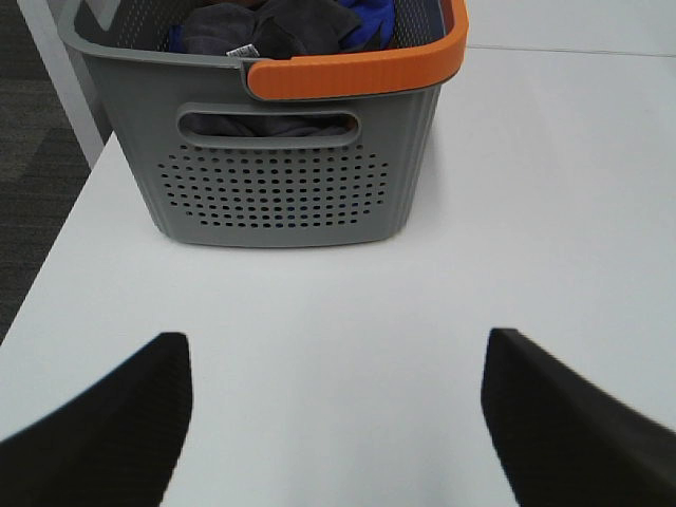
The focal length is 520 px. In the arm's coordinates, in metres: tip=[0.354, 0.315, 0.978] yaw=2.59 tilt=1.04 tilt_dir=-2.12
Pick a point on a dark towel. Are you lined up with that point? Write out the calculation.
Dark towel: pixel (269, 25)
Where the gripper would land if lowered straight down: below the picture
Error right in the picture ≈ -0.059 m
Error up in the picture ≈ 0.410 m
Picture right, in the arm's axes = (cos(yaw), sin(yaw)) = (cos(2.59), sin(2.59)) = (-0.852, 0.524)
Picture up, in the arm's axes = (-sin(yaw), cos(yaw)) = (-0.524, -0.852)
Move = error right · picture right + error up · picture up = -0.059 · (-0.852, 0.524) + 0.410 · (-0.524, -0.852) = (-0.165, -0.380) m
New position = tip + move = (0.354, 0.315) + (-0.165, -0.380) = (0.189, -0.065) m
Distance to move = √((-0.165)² + (-0.380)²) = 0.414 m
Lined up (within 0.02 m)? 0.414 ≥ 0.02, so no
